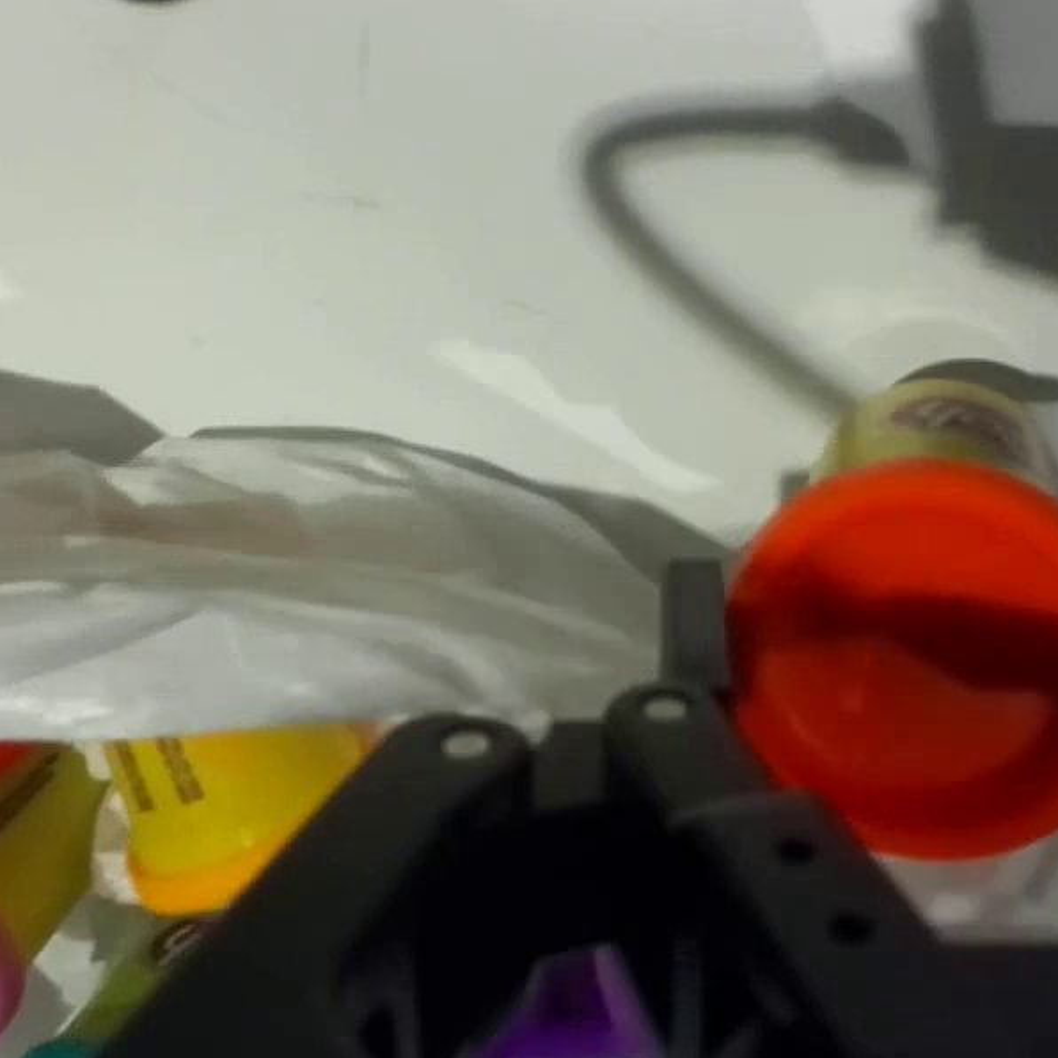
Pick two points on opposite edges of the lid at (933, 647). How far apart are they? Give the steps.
Real size ≈ 4.7 cm
Endpoints: (933, 458), (933, 858)
Size in the image = 858 - 458 = 400 px
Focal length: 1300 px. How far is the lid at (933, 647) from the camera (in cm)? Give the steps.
Distance from the camera = focal length * real size / size in the image = 1300 * 4.7 / 400 = 15.3 cm
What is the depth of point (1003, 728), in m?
0.151
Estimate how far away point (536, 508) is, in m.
0.245
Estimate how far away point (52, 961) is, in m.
0.309
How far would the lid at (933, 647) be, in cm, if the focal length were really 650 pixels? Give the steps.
Distance from the camera = focal length * real size / size in the image = 650 * 4.7 / 400 = 7.6 cm
